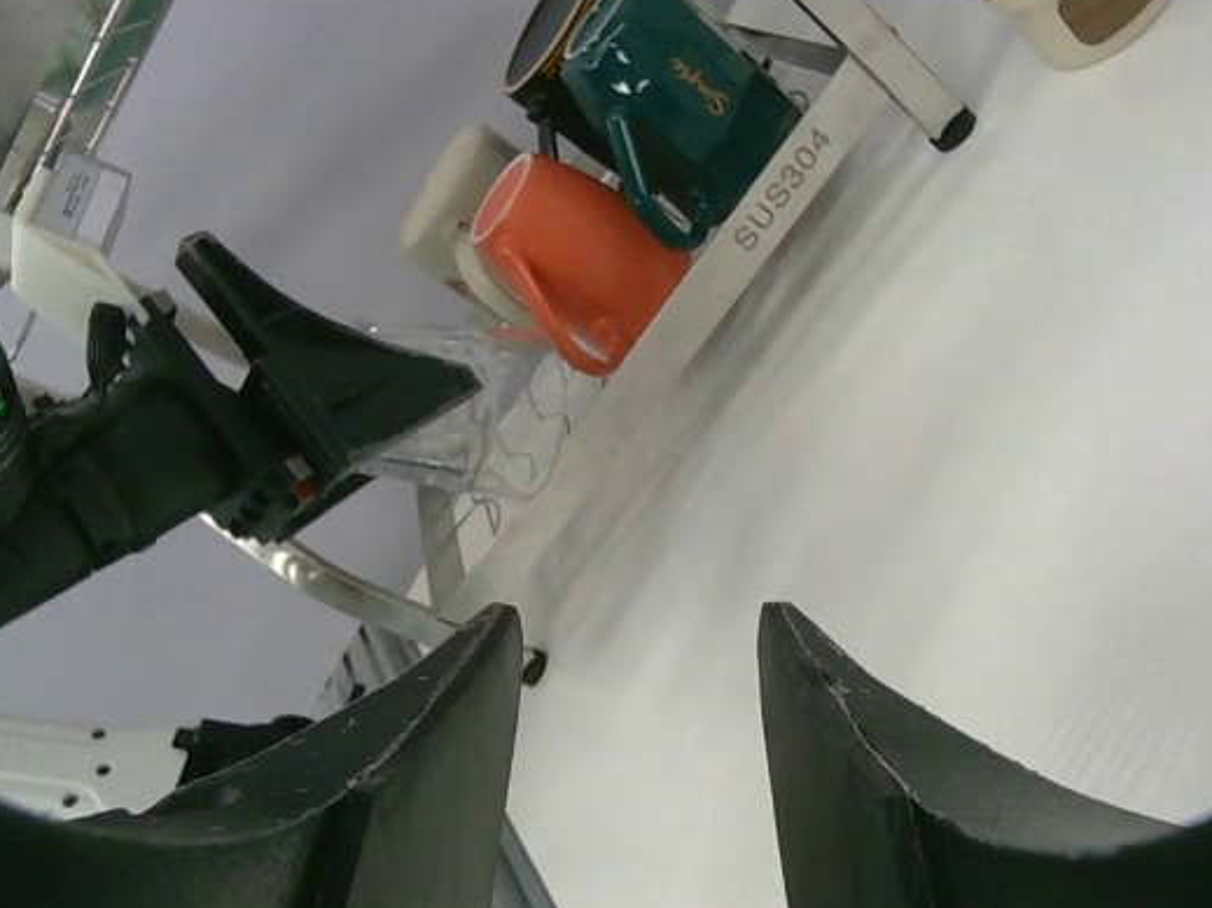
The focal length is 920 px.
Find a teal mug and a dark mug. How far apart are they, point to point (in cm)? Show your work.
Teal mug: at (694, 117), depth ≈ 44.9 cm
Dark mug: at (533, 71), depth ≈ 51.3 cm
Difference across the image ≈ 10.3 cm
Depth difference = 51.3 - 44.9 = 6.4 cm
Straight-line distance = sqrt(difference across the image^2 + depth difference^2) = sqrt(10.3^2 + 6.4^2) = 12.1 cm
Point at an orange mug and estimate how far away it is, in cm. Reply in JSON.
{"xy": [559, 234], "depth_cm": 47.1}
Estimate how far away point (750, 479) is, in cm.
47.0
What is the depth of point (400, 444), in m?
0.40
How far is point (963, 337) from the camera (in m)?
0.39
